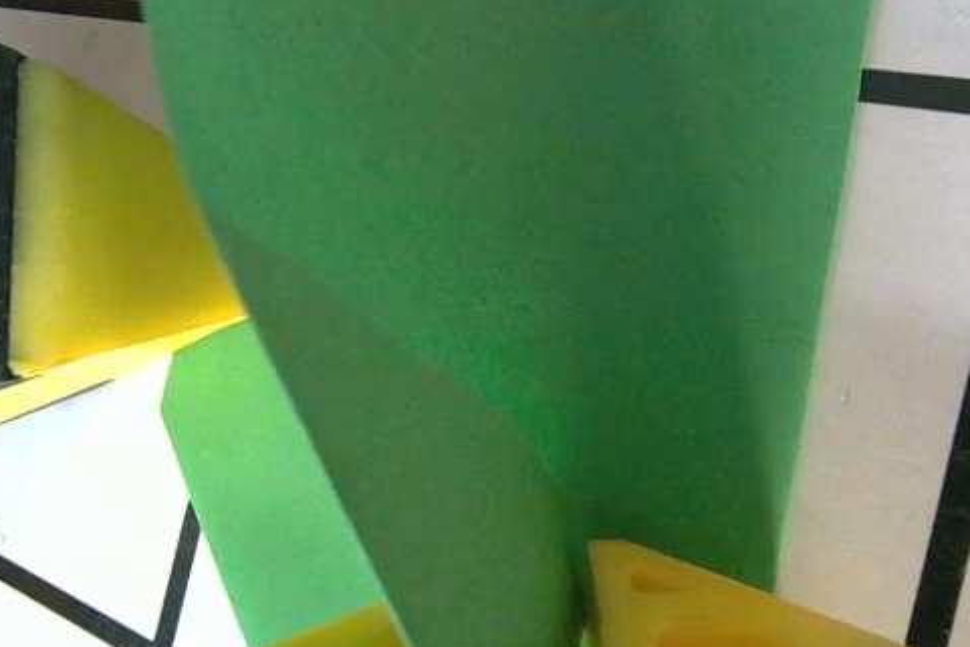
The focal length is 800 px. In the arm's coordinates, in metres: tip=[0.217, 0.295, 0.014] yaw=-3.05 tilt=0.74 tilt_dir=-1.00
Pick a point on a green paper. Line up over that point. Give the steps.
Green paper: at (507, 63)
Spot straight below the gripper: (582, 579)
Gap right in the picture ≈ -0.007 m
Gap up in the picture ≈ 0.067 m
Picture right, in the arm's axes = (cos(yaw), sin(yaw)) = (cos(-3.05), sin(-3.05)) = (-0.996, -0.091)
Picture up, in the arm's axes = (-sin(yaw), cos(yaw)) = (0.091, -0.996)
Move = gap right × picture right + gap up × picture up = -0.007 × (-0.996, -0.091) + 0.067 × (0.091, -0.996) = (0.013, -0.066) m
Goal = tip + move = (0.217, 0.295) + (0.013, -0.066) = (0.230, 0.229) m
Distance to move = √(0.013² + (-0.066)²) = 0.067 m
Lined up before moving (within 0.02 m)? 0.067 ≥ 0.02, so no
